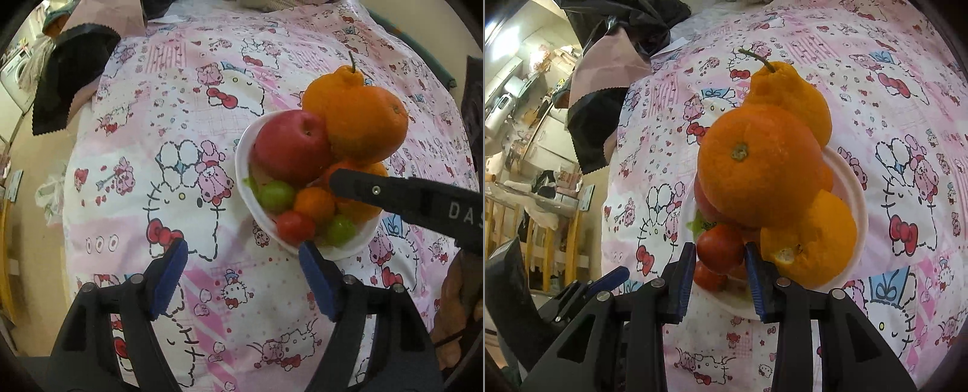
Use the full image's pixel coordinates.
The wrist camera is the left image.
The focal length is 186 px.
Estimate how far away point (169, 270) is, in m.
0.086
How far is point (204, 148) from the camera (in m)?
0.212
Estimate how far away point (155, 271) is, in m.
0.079
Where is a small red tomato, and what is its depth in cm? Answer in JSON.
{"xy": [294, 226], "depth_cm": 15.5}
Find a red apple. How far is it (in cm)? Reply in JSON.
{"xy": [290, 145], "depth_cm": 16.2}
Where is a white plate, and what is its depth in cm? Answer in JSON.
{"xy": [241, 169], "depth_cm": 18.8}
